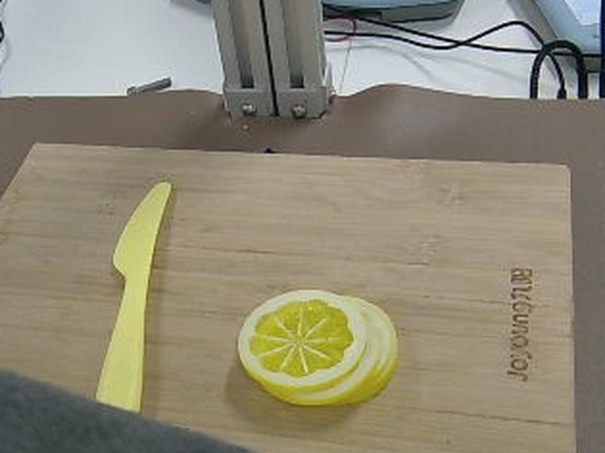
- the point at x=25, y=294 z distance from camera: 18.4 inches
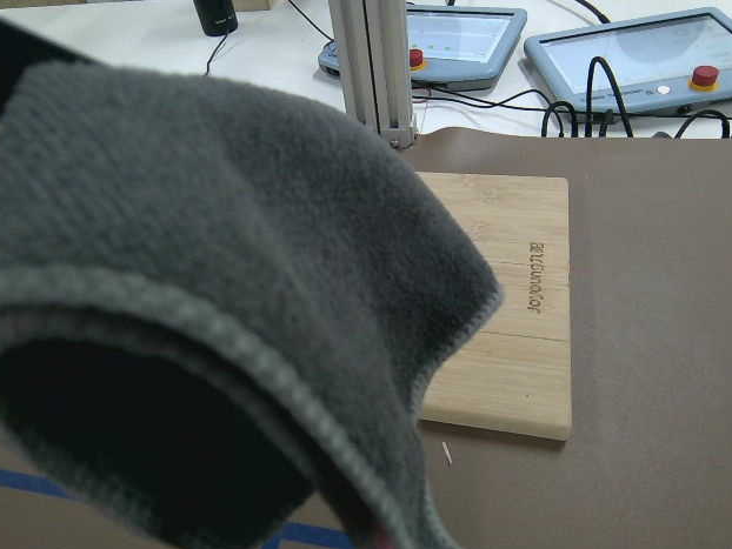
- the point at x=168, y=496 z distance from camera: 4.7 inches
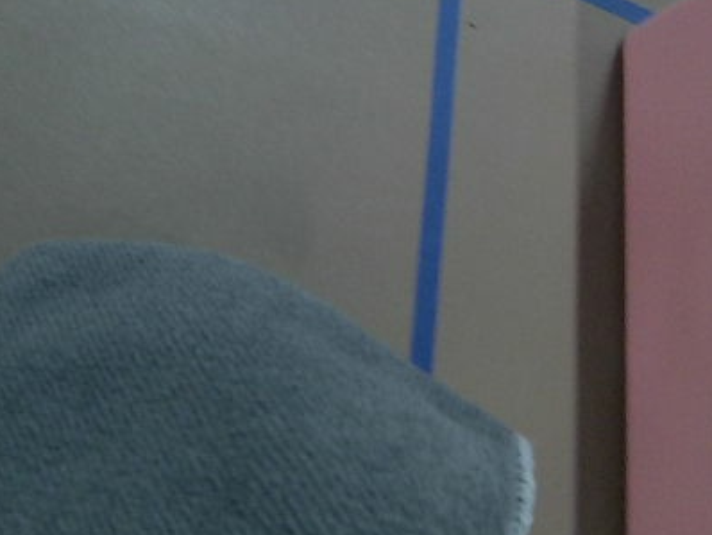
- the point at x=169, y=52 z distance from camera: 10.1 inches
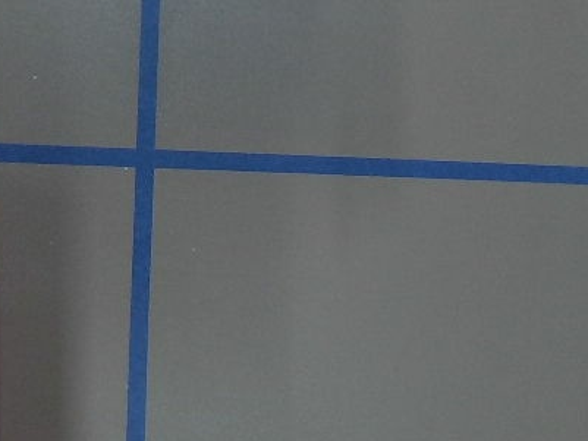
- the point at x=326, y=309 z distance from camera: 14.8 inches
